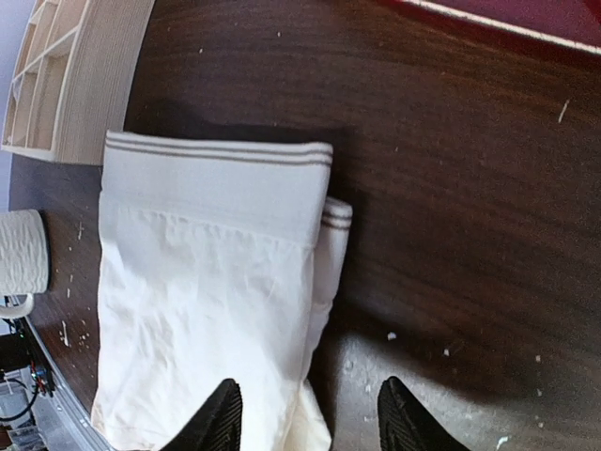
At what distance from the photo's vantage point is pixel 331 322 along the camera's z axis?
12.2 centimetres

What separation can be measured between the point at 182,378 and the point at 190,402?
0.02 meters

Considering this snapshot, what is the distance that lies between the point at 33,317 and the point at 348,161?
0.52 meters

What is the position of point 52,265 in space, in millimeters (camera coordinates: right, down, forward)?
(-280, 46, 275)

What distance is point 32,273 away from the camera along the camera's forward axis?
256mm

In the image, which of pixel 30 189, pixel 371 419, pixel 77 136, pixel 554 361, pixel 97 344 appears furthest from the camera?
pixel 30 189

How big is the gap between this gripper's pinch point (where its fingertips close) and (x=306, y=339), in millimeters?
25

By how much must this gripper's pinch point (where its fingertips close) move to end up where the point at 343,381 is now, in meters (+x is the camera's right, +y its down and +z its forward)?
(0.014, 0.010, 0.028)

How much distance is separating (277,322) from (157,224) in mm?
74

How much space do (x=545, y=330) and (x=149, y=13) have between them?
11.07 inches

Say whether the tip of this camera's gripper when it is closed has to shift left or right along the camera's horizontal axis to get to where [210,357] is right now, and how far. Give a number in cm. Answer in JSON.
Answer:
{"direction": "left", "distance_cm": 4.7}

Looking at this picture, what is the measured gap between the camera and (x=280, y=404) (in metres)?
0.12

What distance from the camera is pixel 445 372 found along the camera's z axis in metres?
0.10

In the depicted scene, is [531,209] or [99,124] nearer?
[531,209]

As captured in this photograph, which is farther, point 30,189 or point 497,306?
point 30,189

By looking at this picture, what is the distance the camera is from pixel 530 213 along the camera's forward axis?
0.282 ft

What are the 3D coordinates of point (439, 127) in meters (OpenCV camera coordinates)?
(0.046, -0.033, 0.099)

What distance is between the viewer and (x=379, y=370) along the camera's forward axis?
0.369 feet

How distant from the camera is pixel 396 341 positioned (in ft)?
0.36

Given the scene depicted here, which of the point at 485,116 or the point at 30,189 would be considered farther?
the point at 30,189

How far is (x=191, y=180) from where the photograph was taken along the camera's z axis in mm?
128

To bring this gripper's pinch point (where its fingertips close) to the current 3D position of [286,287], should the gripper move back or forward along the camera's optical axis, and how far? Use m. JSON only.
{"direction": "forward", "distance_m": 0.020}

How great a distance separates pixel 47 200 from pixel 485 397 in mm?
407

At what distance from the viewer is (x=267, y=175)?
11.4cm

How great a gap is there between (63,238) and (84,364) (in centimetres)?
13.0

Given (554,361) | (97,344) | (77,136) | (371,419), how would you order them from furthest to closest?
(97,344)
(77,136)
(371,419)
(554,361)

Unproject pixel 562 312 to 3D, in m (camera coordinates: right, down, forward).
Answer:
(0.087, 0.030, 0.080)
